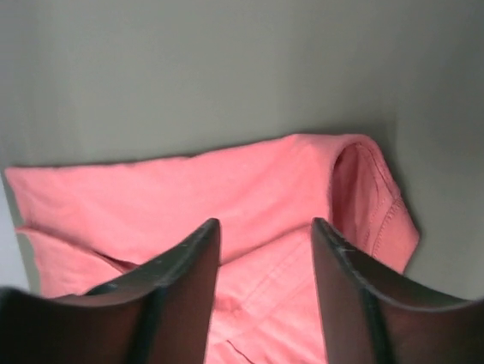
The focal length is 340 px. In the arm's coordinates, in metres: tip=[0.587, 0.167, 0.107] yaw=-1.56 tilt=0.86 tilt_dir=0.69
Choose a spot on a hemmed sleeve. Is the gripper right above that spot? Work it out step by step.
Hemmed sleeve: at (377, 202)
Spot straight below the gripper: (338, 187)
Error right in the picture ≈ 0.025 m
Error up in the picture ≈ -0.004 m
Picture right, in the arm's axes = (cos(yaw), sin(yaw)) = (cos(-1.56), sin(-1.56)) = (0.011, -1.000)
Picture up, in the arm's axes = (-sin(yaw), cos(yaw)) = (1.000, 0.011)
Move = error right × picture right + error up × picture up = 0.025 × (0.011, -1.000) + (-0.004) × (1.000, 0.011) = (-0.004, -0.025) m
Goal = tip + move = (0.587, 0.167) + (-0.004, -0.025) = (0.583, 0.142) m
Length of the move = √((-0.004)² + (-0.025)²) = 0.025 m
Lined up (within 0.02 m)? 0.025 ≥ 0.02, so no
